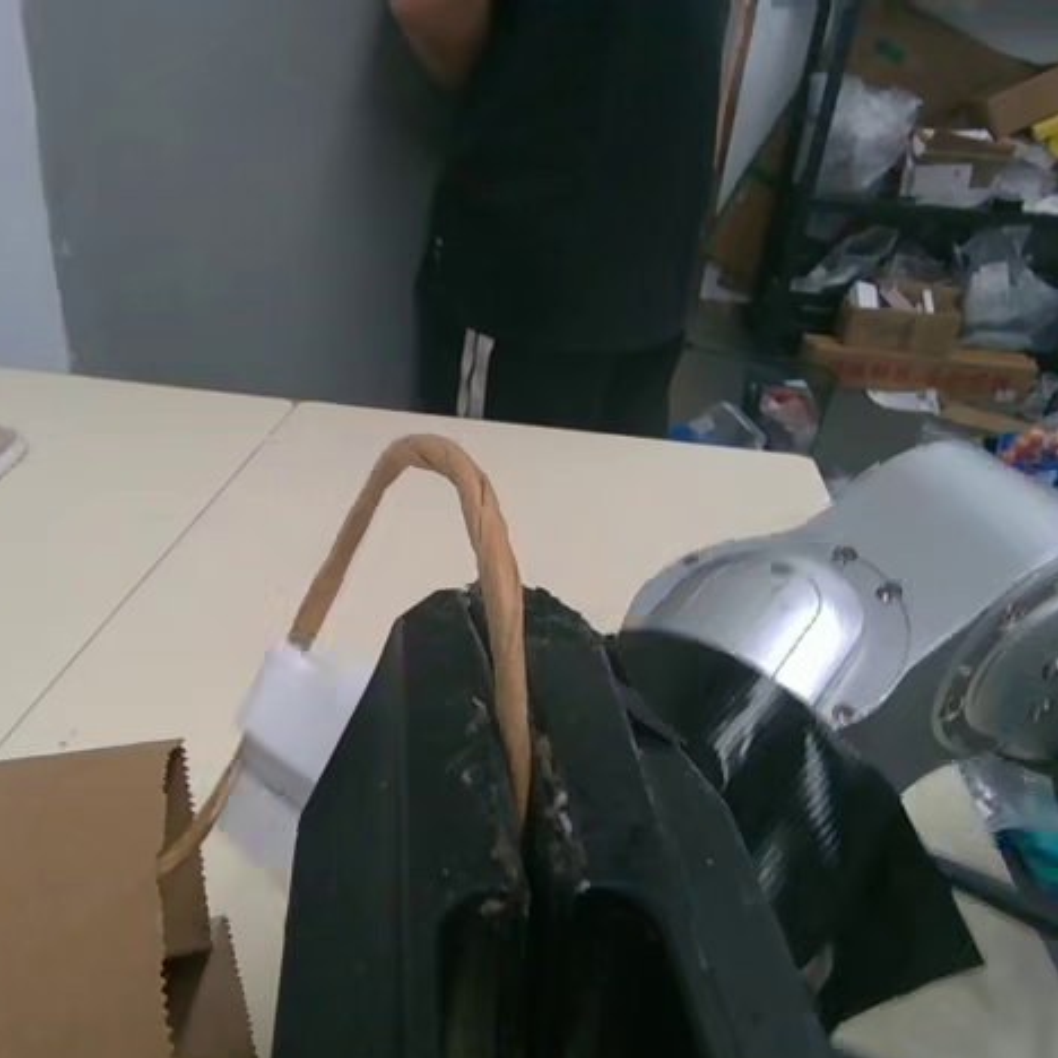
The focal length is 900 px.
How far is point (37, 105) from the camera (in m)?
0.920
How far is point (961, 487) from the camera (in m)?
0.198
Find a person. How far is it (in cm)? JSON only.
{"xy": [582, 206], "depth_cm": 85.8}
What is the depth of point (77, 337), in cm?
105.4
